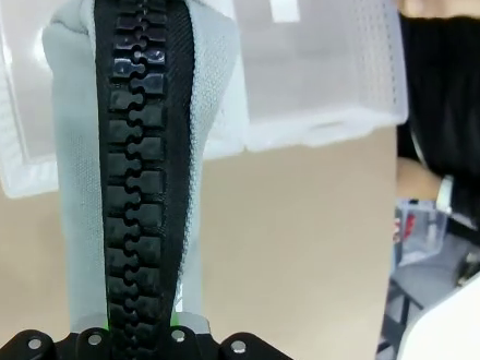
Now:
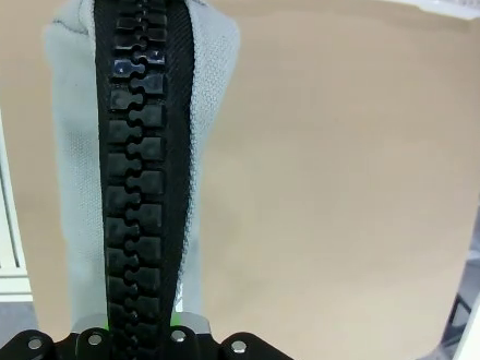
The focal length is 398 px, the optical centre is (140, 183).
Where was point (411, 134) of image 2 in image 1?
[311, 233]
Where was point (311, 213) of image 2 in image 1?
[221, 317]
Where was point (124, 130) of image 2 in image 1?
moved
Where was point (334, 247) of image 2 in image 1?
hidden
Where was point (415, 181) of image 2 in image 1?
[318, 270]
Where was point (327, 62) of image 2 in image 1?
[221, 194]
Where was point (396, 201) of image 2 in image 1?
[302, 289]
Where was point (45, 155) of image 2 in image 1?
out of view
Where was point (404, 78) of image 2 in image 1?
[299, 187]
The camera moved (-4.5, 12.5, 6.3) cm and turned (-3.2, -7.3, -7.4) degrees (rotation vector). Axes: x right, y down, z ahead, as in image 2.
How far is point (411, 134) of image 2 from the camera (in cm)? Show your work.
Same point in image 1: (311, 233)
Lens distortion: too large to triangulate
Depth ≈ 37.7 cm
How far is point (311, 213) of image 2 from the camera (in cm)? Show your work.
Same point in image 1: (221, 317)
Lens distortion: too large to triangulate
Depth ≈ 40.2 cm
